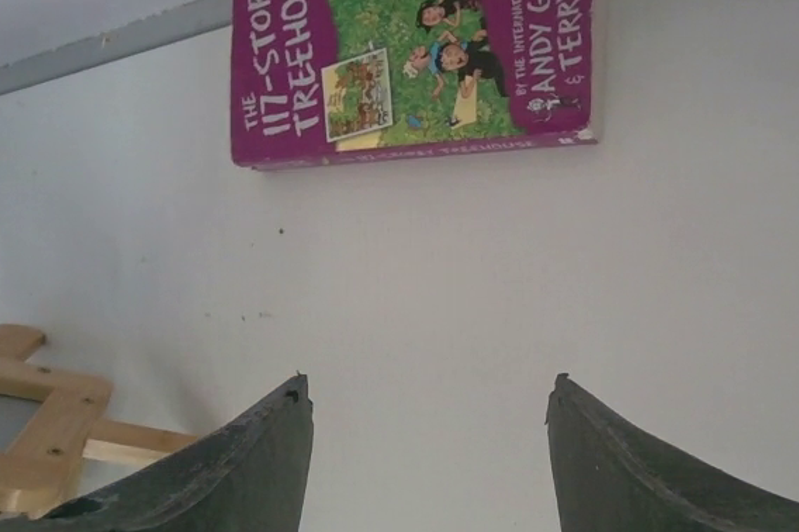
the purple book at x=393, y=68 distance to camera: 289 mm
the purple book at x=393, y=68 lateral side: left
